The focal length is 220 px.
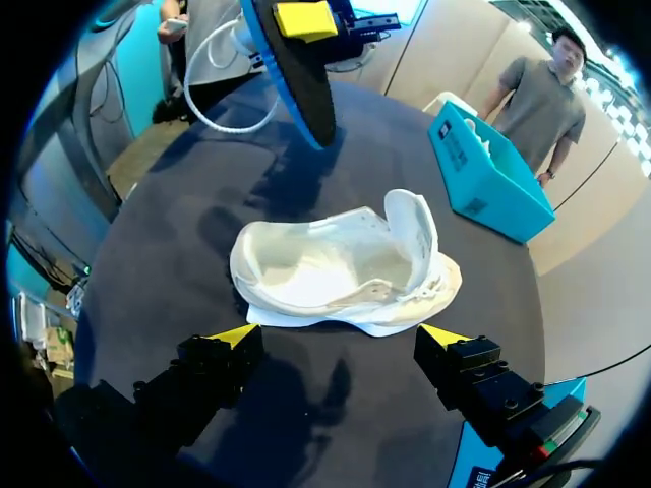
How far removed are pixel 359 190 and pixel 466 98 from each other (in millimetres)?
1903

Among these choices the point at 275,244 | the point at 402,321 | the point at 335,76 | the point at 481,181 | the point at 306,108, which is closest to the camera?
the point at 306,108

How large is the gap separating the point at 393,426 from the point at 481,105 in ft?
7.356

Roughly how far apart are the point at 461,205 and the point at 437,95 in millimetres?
1731

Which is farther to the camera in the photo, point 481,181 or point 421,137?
point 421,137

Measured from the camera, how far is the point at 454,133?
430mm

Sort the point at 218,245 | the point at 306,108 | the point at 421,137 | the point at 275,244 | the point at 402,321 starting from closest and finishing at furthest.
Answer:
1. the point at 306,108
2. the point at 275,244
3. the point at 402,321
4. the point at 218,245
5. the point at 421,137

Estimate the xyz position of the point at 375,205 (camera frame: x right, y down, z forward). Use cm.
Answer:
(6.1, -7.5, 35.7)

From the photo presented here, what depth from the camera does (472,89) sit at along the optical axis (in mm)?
1204

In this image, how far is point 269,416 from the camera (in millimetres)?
177

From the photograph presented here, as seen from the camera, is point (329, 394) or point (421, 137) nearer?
point (329, 394)

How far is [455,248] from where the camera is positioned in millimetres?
361

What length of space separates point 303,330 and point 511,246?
535 mm

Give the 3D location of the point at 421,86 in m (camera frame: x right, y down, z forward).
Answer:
(0.716, -1.432, 1.375)

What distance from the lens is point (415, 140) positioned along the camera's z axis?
525 mm

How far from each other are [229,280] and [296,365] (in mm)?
132

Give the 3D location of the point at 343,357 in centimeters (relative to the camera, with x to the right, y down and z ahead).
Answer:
(0.4, 12.7, 23.1)

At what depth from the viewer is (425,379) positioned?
0.237 meters

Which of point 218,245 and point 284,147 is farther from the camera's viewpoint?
point 284,147

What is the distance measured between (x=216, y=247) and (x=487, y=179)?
0.466 m

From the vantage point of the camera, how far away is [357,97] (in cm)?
60.1

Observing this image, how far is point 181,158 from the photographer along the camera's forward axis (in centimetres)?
31.0

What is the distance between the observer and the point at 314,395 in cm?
20.2
